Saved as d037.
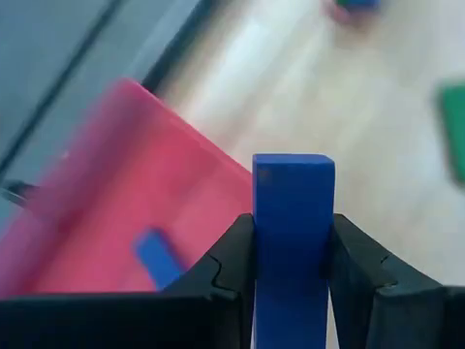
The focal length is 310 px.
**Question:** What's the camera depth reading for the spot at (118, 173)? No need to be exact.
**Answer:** around 0.31 metres

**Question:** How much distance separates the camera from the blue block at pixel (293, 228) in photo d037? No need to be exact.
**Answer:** around 0.10 metres

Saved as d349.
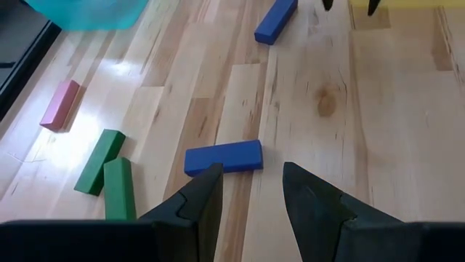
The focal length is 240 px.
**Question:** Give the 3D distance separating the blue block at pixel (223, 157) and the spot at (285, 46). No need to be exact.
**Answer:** around 0.16 metres

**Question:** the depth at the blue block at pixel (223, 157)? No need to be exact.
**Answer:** around 0.22 metres

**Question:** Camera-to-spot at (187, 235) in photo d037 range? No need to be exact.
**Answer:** around 0.28 metres

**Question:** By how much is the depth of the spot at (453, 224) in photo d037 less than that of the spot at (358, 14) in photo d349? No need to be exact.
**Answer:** 0.07 metres

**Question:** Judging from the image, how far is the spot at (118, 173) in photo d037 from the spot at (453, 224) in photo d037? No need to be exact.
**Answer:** around 0.29 metres

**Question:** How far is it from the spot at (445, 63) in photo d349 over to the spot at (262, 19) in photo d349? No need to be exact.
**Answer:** around 0.20 metres

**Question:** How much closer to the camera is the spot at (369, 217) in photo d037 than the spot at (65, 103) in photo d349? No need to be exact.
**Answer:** 0.10 metres

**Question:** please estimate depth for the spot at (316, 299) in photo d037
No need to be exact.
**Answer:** around 0.10 metres

